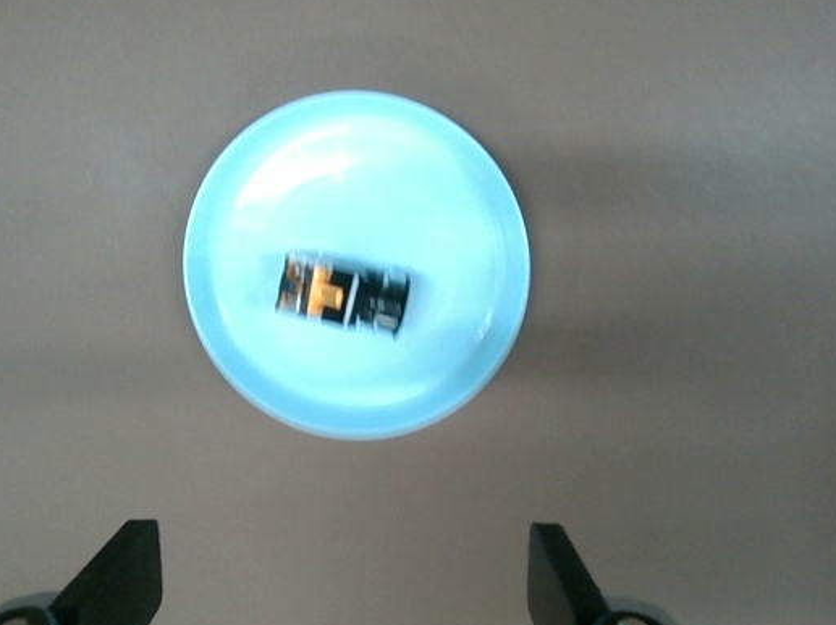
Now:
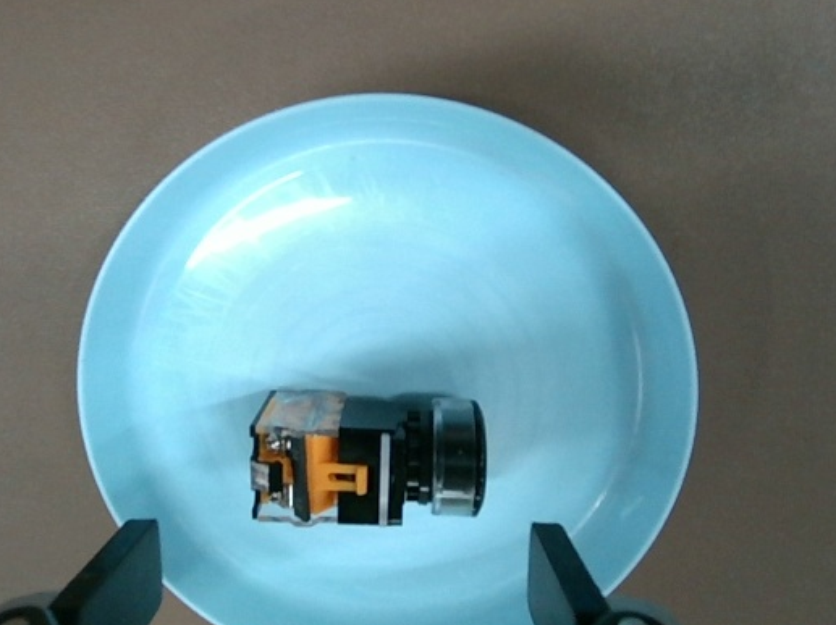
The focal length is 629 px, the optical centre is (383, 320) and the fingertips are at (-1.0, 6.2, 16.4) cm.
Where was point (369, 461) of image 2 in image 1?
[344, 287]
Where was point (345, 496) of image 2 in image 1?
[327, 308]
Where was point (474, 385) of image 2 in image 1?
[410, 264]
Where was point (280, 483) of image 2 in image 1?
[294, 291]
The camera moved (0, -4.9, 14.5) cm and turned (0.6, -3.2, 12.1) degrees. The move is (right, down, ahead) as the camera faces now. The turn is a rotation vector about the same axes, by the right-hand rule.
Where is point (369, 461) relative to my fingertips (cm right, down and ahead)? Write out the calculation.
Match in image 1: (344, 287)
Lens distortion: small
With the camera's turn undone = (344, 287) rotated by (-0.6, 3.2, -12.1) degrees = (374, 299)
Disparity in y = 299 - 461 = -162 px
Pixels from centre = 299 - 320 = -21 px
Depth = (focal length × move down - pixels from centre × move ahead) / disparity = (629 × (-4.9) - (-21) × 14.5) / (-162) = (-3082.1 - (-304.5)) / (-162) = -2777.6 / (-162) = 17.1 cm
Right of the camera = (x - centre x) × depth / focal length = (369 - 383) × 17.1 / 629 = -0.4 cm
Down from the camera = (y - centre y) × depth / focal length = (461 - 320) × 17.1 / 629 = 3.8 cm
From the fingertips = (right, down, depth) - fingertips = (-0.4, 3.8, 17.1) - (-1.0, 6.2, 16.4) = (0.6, -2.4, 0.7) cm
Between the fingers? no
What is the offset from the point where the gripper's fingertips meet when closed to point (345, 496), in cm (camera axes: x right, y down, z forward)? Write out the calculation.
Match in image 1: (327, 308)
Lens distortion: small
With the camera's turn undone = (327, 308) rotated by (-0.6, 3.2, -12.1) degrees = (361, 323)
Disparity in y = 323 - 496 = -173 px
Pixels from centre = 323 - 320 = 3 px
Depth = (focal length × move down - pixels from centre × move ahead) / disparity = (629 × (-4.9) - 3 × 14.5) / (-173) = (-3082.1 - 43.5) / (-173) = -3125.6 / (-173) = 18.1 cm
Right of the camera = (x - centre x) × depth / focal length = (345 - 383) × 18.1 / 629 = -1.1 cm
Down from the camera = (y - centre y) × depth / focal length = (496 - 320) × 18.1 / 629 = 5.1 cm
From the fingertips = (right, down, depth) - fingertips = (-1.1, 5.1, 18.1) - (-1.0, 6.2, 16.4) = (-0.1, -1.1, 1.7) cm
Between the fingers? no
